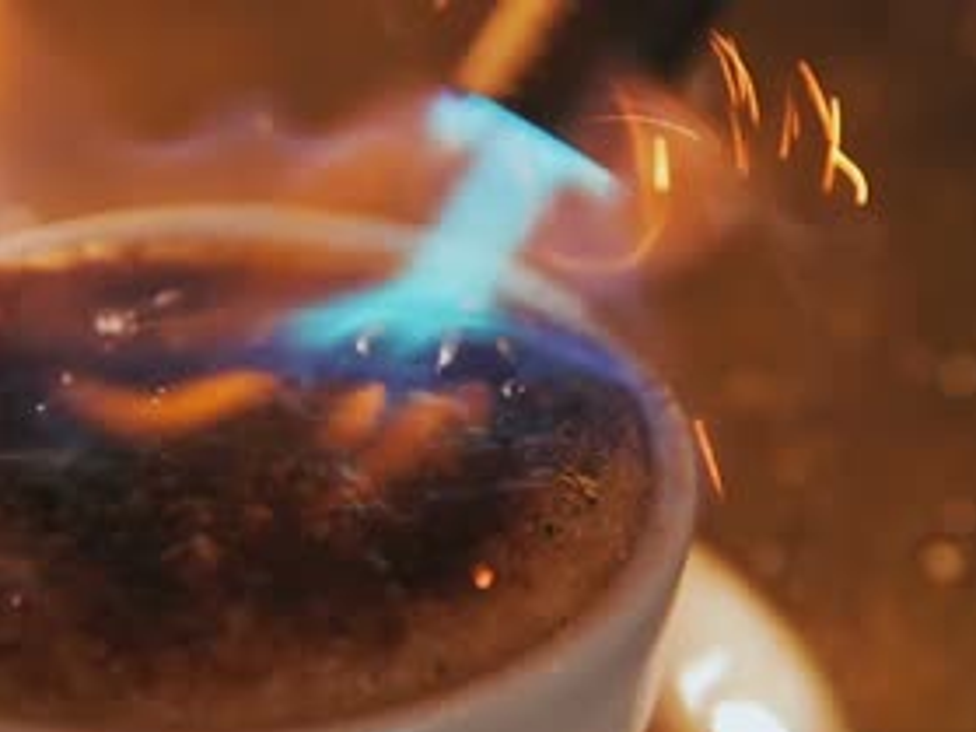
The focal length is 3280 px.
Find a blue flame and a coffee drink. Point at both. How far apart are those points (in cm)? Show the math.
Blue flame: at (463, 229), depth ≈ 37.2 cm
Coffee drink: at (180, 488), depth ≈ 31.9 cm
Gap in the image plane ≈ 4.2 cm
Depth gap = 37.2 - 31.9 = 5.3 cm
Distance = √(gap in the image plane² + depth gap²) = √(4.2² + 5.3²) = 6.8 cm
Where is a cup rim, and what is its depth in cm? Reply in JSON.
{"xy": [390, 716], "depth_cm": 30.2}
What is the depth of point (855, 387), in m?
0.455
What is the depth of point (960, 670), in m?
0.401
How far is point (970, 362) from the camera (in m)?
0.462
